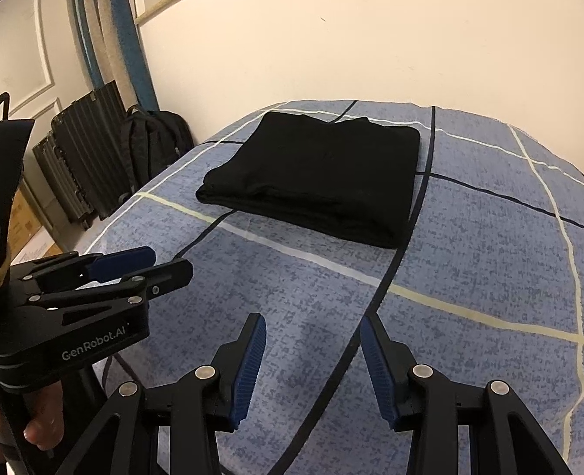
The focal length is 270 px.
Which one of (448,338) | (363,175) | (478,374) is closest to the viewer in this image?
(478,374)

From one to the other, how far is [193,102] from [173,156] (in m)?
0.224

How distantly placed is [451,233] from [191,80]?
1.020 m

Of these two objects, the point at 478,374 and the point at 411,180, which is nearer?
the point at 478,374

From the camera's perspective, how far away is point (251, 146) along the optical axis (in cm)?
30.6

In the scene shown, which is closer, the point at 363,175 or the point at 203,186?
the point at 363,175

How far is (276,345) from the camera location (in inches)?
6.05

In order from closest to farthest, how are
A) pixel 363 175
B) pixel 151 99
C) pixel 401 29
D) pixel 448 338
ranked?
pixel 448 338 < pixel 363 175 < pixel 401 29 < pixel 151 99

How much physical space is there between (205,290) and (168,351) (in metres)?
0.054

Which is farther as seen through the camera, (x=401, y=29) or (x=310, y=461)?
(x=401, y=29)

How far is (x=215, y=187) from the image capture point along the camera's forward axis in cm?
26.0

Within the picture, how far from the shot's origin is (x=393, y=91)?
1.808 ft

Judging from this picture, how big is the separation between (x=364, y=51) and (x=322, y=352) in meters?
0.653

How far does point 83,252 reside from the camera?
0.274 m

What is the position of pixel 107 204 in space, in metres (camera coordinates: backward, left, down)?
(-1.059, 0.878, -0.169)

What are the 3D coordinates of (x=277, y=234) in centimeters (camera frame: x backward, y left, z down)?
(-22.5, 1.2, -0.3)

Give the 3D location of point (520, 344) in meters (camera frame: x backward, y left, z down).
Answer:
(-0.115, -0.145, 0.066)

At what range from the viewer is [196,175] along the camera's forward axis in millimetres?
331

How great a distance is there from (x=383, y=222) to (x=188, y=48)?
98.4 cm

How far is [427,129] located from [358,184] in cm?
22.2

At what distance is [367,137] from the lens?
28.5 cm

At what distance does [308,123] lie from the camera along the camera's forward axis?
12.88 inches

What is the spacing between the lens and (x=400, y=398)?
65mm
